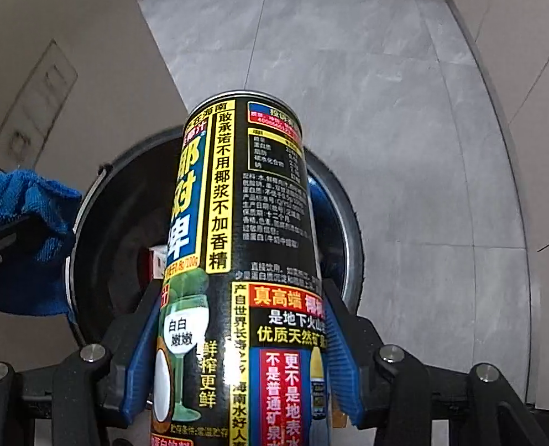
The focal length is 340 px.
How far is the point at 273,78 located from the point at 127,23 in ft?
2.489

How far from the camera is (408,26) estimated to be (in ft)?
4.081

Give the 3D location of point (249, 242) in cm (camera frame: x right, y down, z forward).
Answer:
(-0.6, 0.5, 8.7)

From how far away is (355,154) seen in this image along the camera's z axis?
1.031 m

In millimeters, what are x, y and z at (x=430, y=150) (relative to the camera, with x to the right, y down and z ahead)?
(520, -229, 1016)

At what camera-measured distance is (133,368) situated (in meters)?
0.071

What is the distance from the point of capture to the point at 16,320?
321 millimetres

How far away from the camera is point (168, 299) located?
3.43 inches

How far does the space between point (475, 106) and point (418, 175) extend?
0.429 m

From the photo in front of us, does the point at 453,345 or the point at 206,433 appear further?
the point at 453,345

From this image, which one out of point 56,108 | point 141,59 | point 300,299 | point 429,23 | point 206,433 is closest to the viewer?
point 206,433

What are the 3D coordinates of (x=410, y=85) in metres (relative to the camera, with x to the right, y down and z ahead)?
(0.518, -0.496, 1.118)

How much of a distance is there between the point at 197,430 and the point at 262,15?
1611mm

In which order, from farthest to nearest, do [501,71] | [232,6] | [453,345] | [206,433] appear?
[232,6], [501,71], [453,345], [206,433]

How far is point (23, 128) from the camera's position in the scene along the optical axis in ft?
1.023

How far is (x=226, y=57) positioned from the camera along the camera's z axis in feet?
4.087

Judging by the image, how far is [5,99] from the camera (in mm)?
272

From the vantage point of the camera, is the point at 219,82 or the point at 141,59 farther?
the point at 219,82

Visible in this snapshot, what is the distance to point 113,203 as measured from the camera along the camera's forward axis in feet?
0.960

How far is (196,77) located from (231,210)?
129.3 centimetres

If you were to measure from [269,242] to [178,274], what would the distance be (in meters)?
0.026

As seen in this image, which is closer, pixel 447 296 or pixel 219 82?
pixel 447 296

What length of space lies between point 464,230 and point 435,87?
1.860ft
